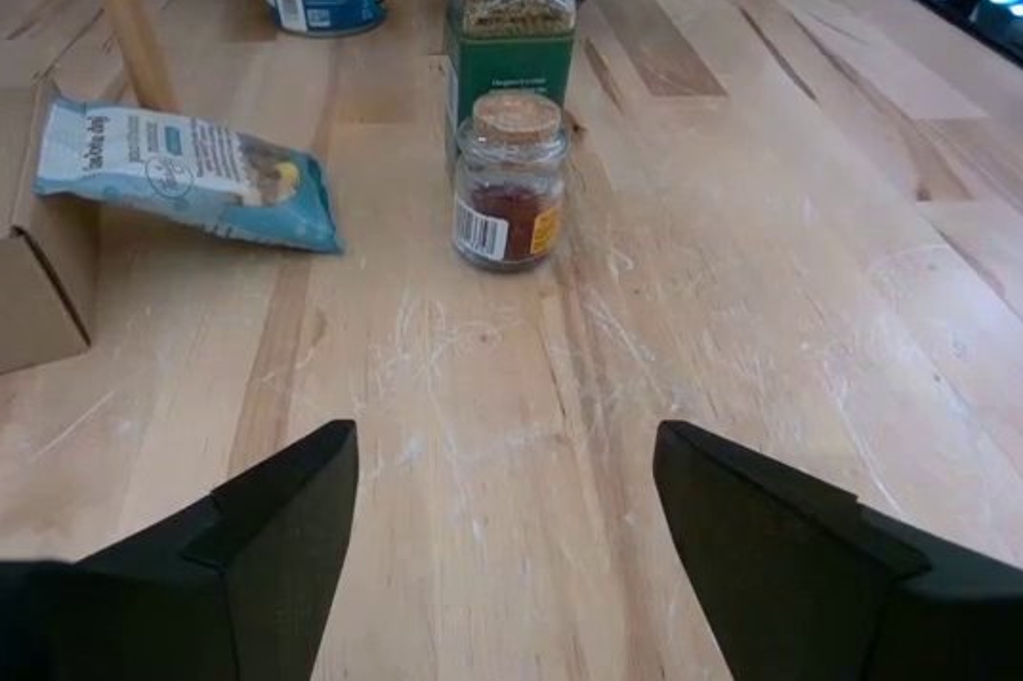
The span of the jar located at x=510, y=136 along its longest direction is 64 mm.
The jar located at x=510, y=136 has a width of 40 mm.
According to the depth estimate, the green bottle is 216 mm from the camera.
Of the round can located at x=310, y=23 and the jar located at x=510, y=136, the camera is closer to the jar.
